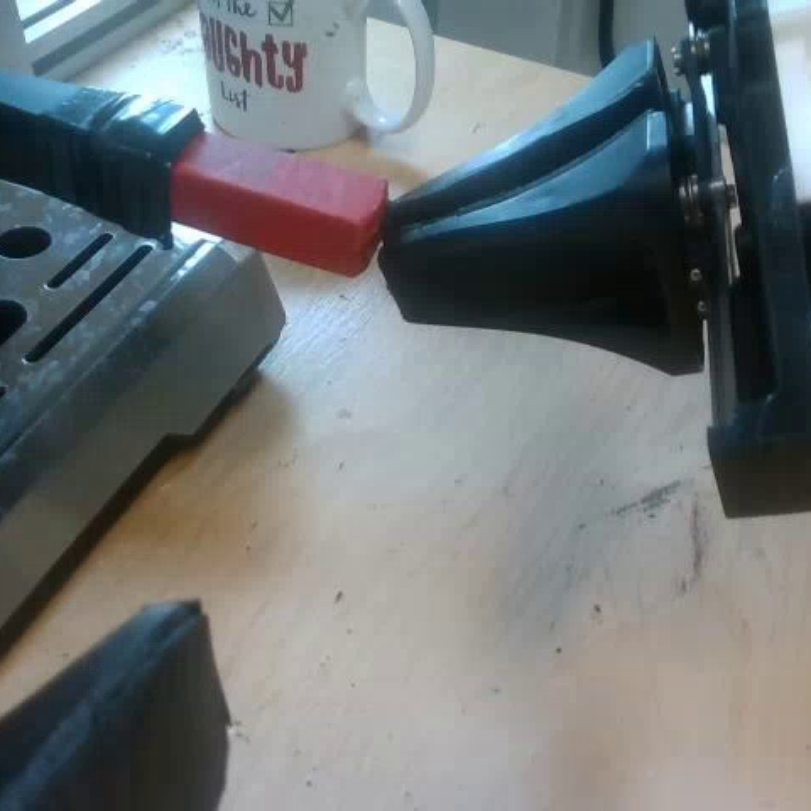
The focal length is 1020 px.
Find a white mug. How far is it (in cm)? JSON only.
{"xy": [304, 68], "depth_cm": 48.8}
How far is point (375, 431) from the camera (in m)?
0.387
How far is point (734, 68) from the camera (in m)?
0.191
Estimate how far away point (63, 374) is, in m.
0.314
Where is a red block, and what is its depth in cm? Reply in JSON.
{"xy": [279, 203], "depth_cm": 22.7}
